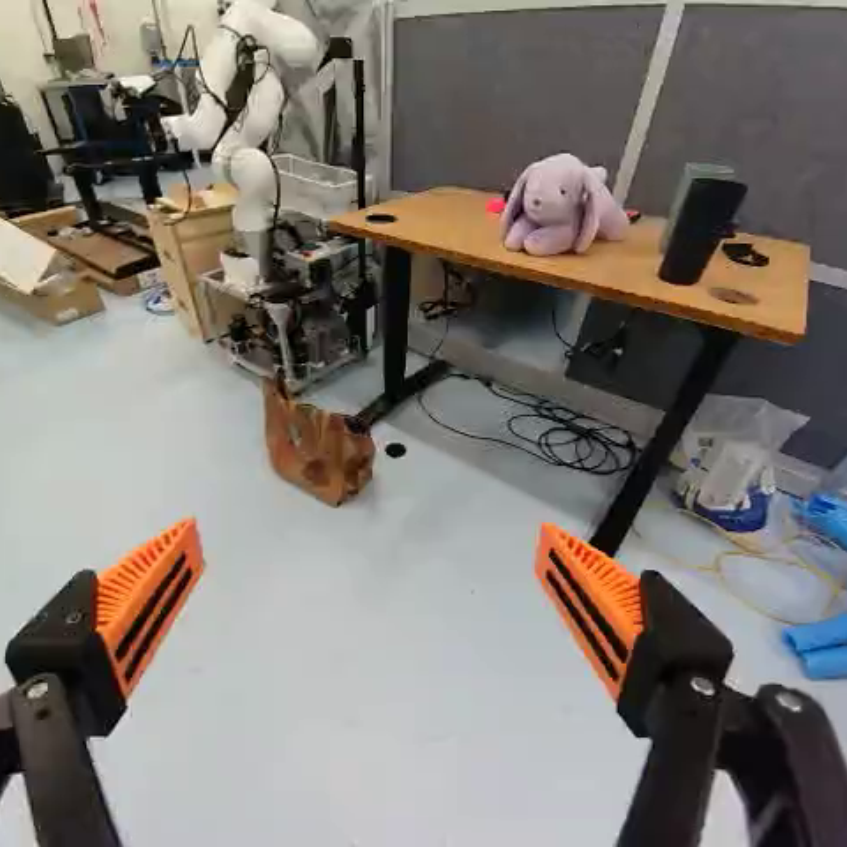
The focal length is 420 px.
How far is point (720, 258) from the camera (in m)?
0.896
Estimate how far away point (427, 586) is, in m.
1.077
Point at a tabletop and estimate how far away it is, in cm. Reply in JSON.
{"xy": [452, 226], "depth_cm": 108.8}
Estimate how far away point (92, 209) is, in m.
3.045
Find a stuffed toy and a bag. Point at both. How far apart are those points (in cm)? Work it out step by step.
Stuffed toy: pixel (556, 196), depth ~ 82.4 cm
Bag: pixel (322, 457), depth ~ 123.0 cm
Offset in the image plane ~ 73.6 cm
Depth offset = 123.0 - 82.4 = 40.6 cm
Distance = sqrt(offset in the image plane**2 + depth offset**2) = sqrt(73.6**2 + 40.6**2) = 84.1 cm
